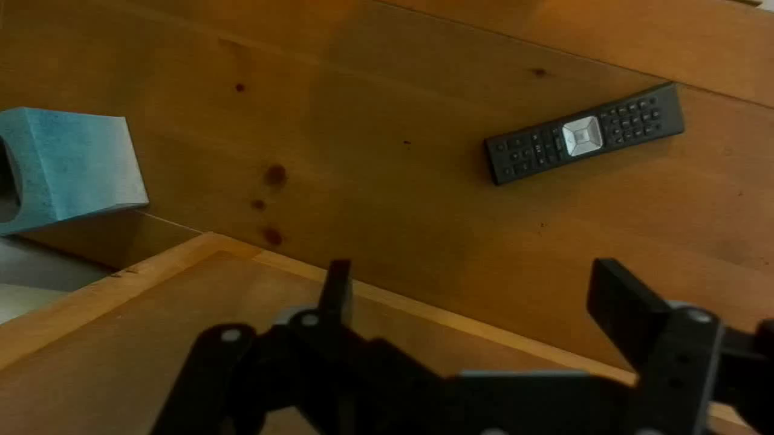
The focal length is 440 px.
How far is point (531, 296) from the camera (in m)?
0.50
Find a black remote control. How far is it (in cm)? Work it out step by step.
Location: (641, 118)
Edge pixels: (578, 113), (590, 156)
Size in the image = sqrt((590 - 578)^2 + (156 - 113)^2) = 45 px
Physical size: about 4.6 cm
Distance = focal length * physical size / size in the image = 440 * 4.6 / 45 = 45.0 cm
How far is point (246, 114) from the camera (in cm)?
52.2
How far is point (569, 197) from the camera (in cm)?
47.7
